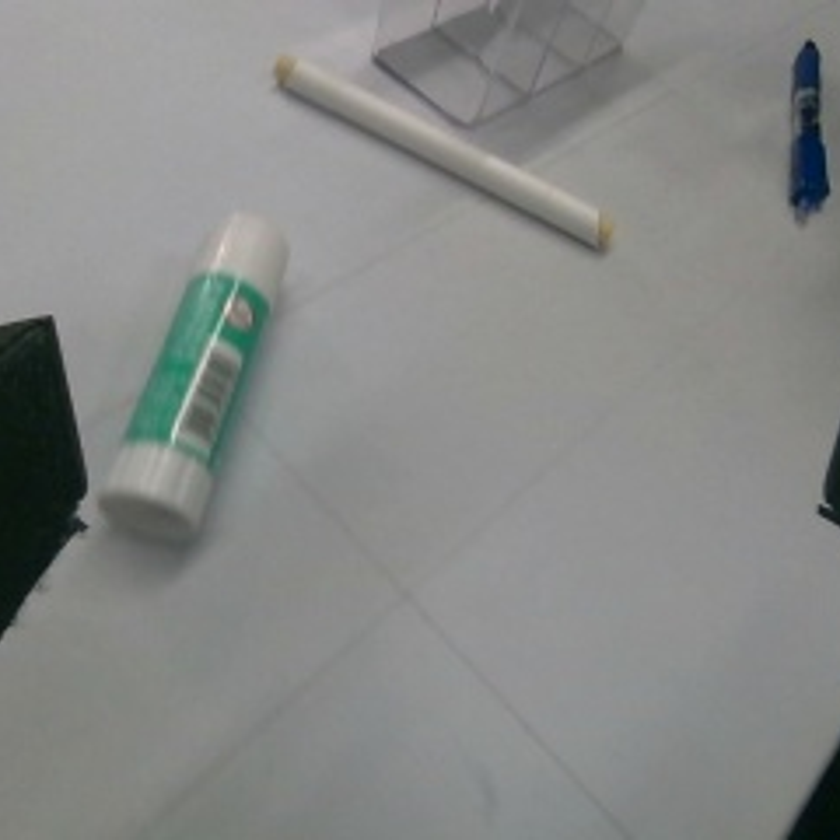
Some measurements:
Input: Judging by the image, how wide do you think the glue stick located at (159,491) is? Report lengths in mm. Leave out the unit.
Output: 22
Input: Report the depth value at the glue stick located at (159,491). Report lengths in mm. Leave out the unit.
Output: 178
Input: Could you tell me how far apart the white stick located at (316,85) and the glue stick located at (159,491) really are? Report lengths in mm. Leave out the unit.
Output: 189
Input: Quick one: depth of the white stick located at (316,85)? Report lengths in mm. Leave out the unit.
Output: 294
